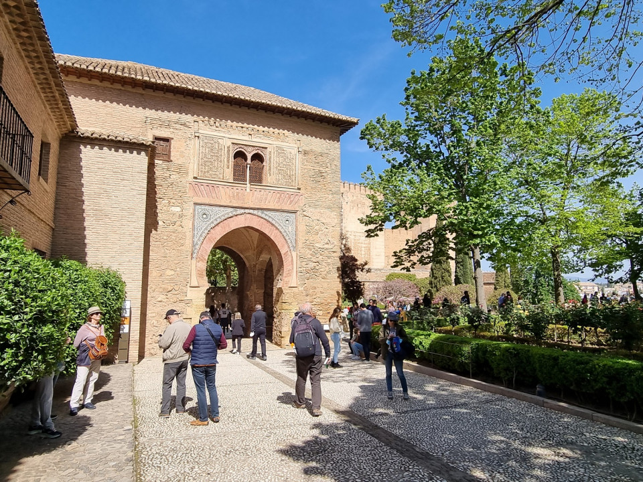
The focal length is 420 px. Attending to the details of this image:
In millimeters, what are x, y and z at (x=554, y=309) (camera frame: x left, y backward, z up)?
(-6364, -11445, -1872)

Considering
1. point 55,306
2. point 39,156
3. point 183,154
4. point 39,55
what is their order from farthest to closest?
point 183,154
point 39,156
point 39,55
point 55,306

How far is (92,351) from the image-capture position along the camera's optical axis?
6.42 metres

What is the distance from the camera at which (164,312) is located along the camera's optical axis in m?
12.6

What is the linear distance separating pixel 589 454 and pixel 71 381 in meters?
9.25

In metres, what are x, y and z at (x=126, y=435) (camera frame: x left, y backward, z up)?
(2.55, -5.51, -2.55)

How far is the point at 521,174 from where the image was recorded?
46.8 ft

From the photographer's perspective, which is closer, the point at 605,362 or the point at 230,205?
the point at 605,362

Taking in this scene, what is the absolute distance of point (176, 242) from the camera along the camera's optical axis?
13141 millimetres

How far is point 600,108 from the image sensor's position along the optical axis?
568cm

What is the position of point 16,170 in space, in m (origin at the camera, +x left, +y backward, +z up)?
(4.99, -6.86, 1.15)

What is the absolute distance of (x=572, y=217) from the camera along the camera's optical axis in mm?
15656

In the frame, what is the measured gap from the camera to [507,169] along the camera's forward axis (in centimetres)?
1437

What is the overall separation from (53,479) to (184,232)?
31.5ft

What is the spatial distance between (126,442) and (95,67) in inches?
440

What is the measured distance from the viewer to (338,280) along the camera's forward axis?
1554 centimetres

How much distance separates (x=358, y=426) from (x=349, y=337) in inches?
423

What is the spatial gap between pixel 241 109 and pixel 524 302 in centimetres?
1161

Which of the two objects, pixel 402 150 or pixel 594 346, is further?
pixel 402 150

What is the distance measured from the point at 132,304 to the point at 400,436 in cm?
860

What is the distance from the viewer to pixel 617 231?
15820mm

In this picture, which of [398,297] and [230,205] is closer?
[230,205]

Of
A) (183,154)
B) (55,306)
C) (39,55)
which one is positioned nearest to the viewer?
(55,306)
